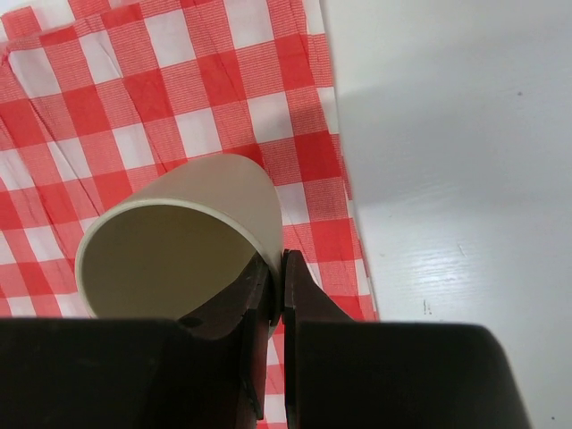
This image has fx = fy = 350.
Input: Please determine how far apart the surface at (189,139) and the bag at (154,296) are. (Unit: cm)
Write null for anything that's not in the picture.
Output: null
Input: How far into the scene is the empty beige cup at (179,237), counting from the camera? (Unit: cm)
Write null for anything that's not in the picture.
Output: 18.4 centimetres
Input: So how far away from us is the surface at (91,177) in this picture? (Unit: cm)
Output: 27.4 centimetres
